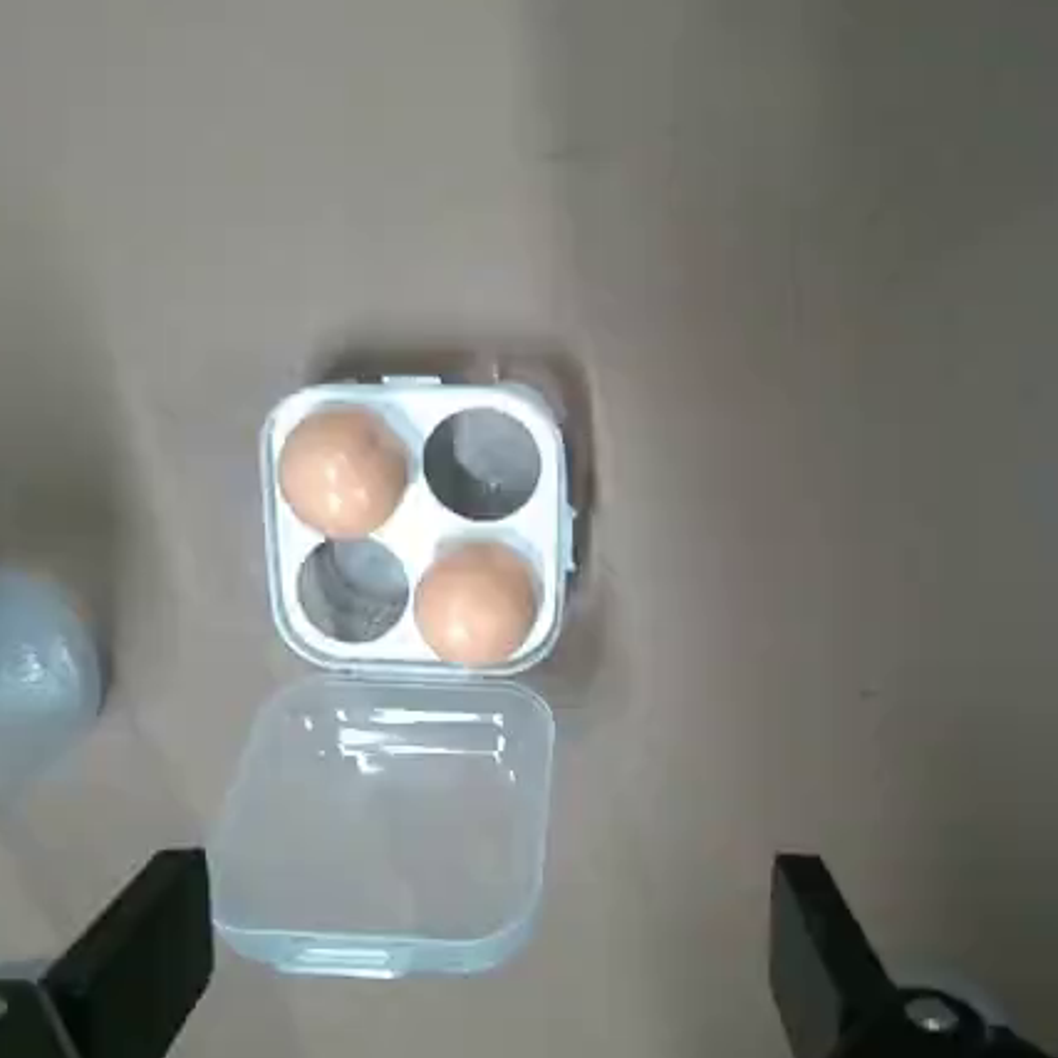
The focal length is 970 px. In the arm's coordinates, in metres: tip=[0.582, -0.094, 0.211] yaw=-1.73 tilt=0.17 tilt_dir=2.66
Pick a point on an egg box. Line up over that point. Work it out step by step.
Egg box: pixel (484, 444)
Going straight down, the gripper lands at: (559, 553)
Gap right in the picture ≈ -0.027 m
Gap up in the picture ≈ 0.035 m
Picture right, in the arm's axes = (cos(yaw), sin(yaw)) = (cos(-1.73), sin(-1.73)) = (-0.159, -0.987)
Picture up, in the arm's axes = (-sin(yaw), cos(yaw)) = (0.987, -0.159)
Move = gap right · picture right + gap up · picture up = -0.027 · (-0.159, -0.987) + 0.035 · (0.987, -0.159) = (0.039, 0.021) m
Target = tip + move = (0.582, -0.094) + (0.039, 0.021) = (0.621, -0.073) m
Distance to move = √(0.039² + 0.021²) = 0.044 m
Lined up already (within 0.02 m)? 0.044 ≥ 0.02, so no
